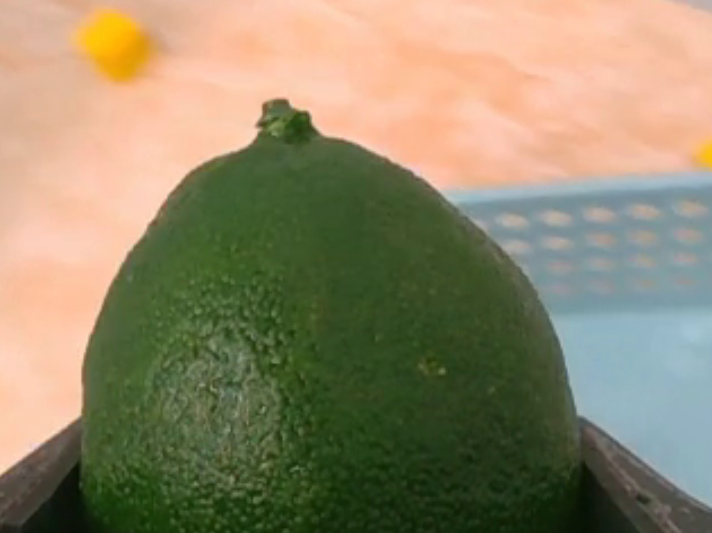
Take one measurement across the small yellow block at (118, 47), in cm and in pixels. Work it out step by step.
Physical size ≈ 3.6 cm
Edge pixels: (88, 17), (139, 68)
Apparent size = sqrt((139 - 88)^2 + (68 - 17)^2) = 72 px
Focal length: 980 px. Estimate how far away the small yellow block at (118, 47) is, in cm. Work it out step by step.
Distance = focal length * physical size / apparent size = 980 * 3.6 / 72 = 49.0 cm
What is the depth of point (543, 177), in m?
0.435
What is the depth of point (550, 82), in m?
0.459
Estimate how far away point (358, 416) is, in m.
0.100
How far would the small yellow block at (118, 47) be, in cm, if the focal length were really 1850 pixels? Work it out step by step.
Distance = focal length * physical size / apparent size = 1850 * 3.6 / 72 = 92.5 cm
